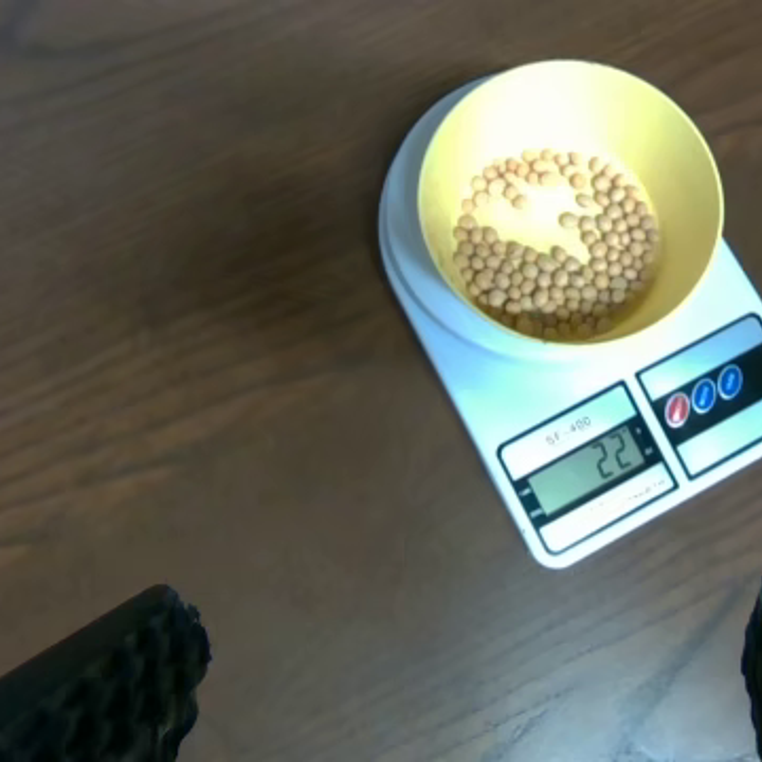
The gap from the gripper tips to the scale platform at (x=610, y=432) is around 23cm.
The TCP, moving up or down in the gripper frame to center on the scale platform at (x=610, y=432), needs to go 9cm down.
